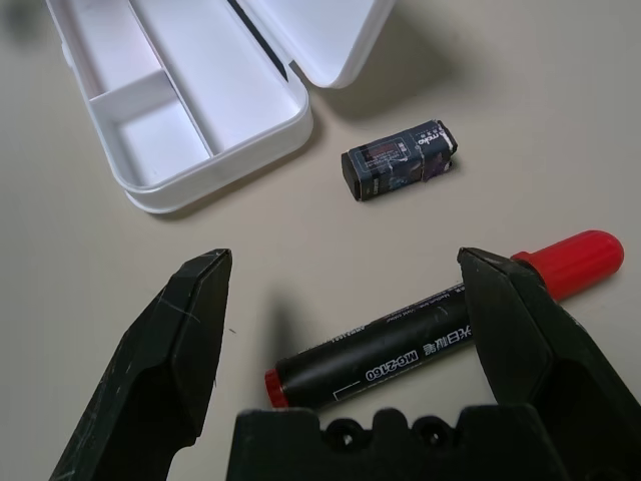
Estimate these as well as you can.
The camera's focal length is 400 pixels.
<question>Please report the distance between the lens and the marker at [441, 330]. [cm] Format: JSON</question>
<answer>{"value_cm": 12.6}</answer>
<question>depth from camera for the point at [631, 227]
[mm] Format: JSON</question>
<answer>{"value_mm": 142}</answer>
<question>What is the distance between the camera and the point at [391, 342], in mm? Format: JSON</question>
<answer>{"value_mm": 126}</answer>
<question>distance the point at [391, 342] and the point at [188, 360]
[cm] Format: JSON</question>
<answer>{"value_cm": 6.6}</answer>
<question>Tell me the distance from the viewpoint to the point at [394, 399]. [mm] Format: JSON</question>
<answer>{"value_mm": 129}</answer>
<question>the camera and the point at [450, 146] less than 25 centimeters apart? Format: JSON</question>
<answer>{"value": true}</answer>
